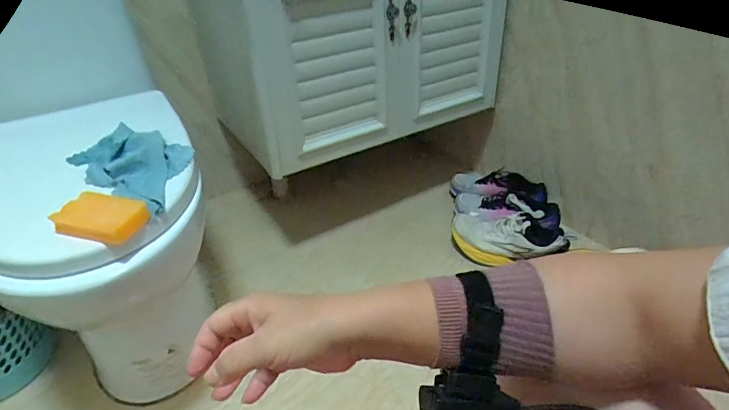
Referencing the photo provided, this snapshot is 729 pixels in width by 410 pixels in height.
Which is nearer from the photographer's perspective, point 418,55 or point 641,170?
point 641,170

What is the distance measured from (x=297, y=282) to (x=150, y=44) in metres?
0.717

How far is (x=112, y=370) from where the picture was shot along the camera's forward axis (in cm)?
76.8

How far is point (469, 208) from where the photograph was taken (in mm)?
1139

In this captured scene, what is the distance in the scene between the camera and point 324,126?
0.939 m

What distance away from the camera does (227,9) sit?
838 millimetres

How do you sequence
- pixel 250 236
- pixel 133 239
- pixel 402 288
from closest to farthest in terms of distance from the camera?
pixel 402 288 < pixel 133 239 < pixel 250 236

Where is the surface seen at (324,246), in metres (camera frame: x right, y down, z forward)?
(-0.109, 0.114, 1.182)

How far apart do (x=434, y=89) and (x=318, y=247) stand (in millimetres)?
510

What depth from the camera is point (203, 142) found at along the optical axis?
1.280 meters

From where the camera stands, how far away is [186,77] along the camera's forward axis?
113.3 centimetres

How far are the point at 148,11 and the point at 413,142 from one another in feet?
2.496

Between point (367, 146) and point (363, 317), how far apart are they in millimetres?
748

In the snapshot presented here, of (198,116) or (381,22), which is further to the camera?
(198,116)

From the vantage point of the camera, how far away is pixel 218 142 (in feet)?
4.152

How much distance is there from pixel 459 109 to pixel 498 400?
871 millimetres

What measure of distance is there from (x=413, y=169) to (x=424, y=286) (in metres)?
0.989

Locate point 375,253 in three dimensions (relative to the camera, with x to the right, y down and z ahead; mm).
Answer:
(29, 134, 1195)

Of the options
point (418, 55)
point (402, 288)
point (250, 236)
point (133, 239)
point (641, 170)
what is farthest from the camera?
point (250, 236)

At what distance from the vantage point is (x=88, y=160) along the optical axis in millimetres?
669

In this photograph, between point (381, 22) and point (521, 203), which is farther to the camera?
point (521, 203)

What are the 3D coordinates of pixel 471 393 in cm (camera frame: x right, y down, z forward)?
(7.8, 13.8, 31.7)

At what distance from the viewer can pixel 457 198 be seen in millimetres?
1207
